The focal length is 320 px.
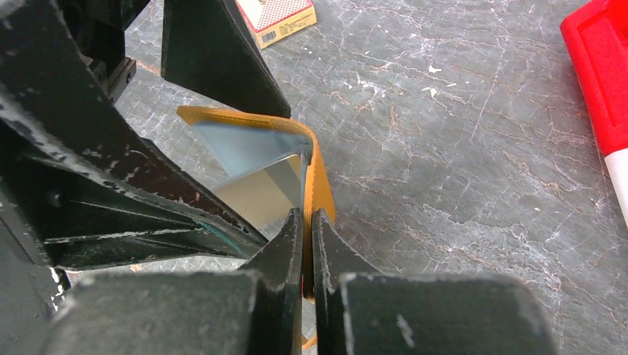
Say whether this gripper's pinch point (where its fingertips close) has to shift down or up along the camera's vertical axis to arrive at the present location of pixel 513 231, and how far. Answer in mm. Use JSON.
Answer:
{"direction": "down", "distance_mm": 20}

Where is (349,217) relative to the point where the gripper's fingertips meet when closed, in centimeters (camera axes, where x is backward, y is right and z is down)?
(-9.2, 3.0, 1.3)

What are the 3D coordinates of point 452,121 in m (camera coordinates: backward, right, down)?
(-0.261, 0.115, -0.047)

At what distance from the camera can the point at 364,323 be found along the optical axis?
3.1 centimetres

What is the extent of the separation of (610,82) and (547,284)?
142 millimetres

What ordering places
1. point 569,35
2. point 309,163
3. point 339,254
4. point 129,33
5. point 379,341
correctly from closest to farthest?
point 379,341 < point 339,254 < point 309,163 < point 569,35 < point 129,33

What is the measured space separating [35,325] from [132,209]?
227 millimetres

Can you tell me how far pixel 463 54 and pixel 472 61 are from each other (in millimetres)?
11

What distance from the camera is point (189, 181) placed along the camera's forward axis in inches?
4.10

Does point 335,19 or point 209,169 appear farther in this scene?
point 335,19

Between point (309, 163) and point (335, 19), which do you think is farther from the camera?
point (335, 19)

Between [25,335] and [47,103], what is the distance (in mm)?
279

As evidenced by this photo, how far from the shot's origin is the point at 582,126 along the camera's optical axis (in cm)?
24.2

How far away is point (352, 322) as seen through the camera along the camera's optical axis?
0.102 feet

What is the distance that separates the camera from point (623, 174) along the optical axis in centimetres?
19.2

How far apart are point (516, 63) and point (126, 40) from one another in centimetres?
40.9

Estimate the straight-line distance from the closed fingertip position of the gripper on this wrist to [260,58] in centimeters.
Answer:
8.8

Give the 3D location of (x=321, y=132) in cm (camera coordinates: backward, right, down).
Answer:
(-27.6, 0.8, -4.0)

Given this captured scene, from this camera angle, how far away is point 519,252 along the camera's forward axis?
21.4cm

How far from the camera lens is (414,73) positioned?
0.287 metres

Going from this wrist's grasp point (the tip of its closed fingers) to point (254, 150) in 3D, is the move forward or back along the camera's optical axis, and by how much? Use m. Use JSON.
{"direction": "forward", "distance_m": 0.034}

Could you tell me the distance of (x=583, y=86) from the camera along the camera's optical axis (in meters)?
0.229

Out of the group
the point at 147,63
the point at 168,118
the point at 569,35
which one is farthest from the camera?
the point at 147,63

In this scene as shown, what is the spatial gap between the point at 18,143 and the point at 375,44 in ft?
0.965

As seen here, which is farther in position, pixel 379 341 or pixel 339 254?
pixel 339 254

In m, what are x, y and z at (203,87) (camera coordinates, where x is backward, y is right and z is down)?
(-0.184, -0.063, -0.053)

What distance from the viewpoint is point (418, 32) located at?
1.003 ft
